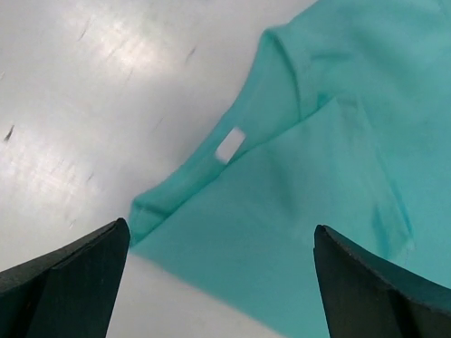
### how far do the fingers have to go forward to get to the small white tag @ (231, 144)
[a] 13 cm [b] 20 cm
a

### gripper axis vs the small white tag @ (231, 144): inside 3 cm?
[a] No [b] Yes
a

